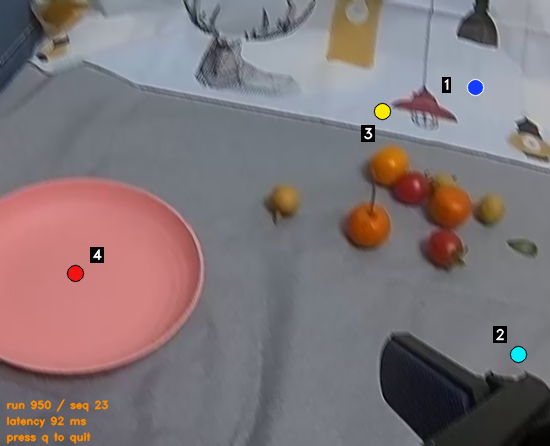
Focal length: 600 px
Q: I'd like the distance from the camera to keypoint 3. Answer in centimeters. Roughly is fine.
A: 69 centimeters
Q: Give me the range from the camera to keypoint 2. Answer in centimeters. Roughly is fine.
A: 46 centimeters
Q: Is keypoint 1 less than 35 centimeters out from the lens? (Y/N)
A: N
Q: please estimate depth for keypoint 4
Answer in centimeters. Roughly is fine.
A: 46 centimeters
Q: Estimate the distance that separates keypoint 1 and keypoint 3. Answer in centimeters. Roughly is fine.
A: 15 centimeters
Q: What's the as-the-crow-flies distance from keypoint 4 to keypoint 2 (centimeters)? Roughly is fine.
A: 36 centimeters
